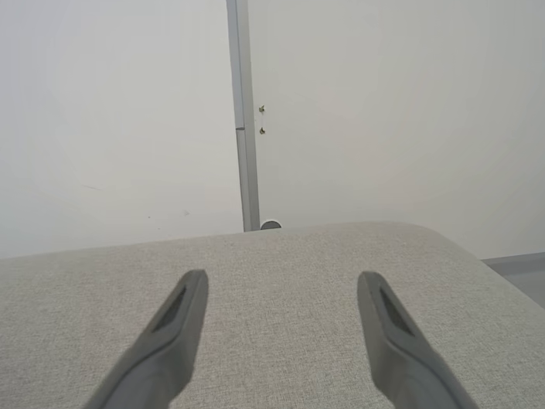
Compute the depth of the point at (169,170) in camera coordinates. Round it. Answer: 65 centimetres
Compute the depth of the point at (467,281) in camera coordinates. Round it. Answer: 38 centimetres
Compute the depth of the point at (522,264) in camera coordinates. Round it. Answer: 104 centimetres
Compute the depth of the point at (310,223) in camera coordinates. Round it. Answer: 81 centimetres
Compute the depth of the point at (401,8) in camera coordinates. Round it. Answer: 70 centimetres
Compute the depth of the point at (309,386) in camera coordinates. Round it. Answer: 24 centimetres
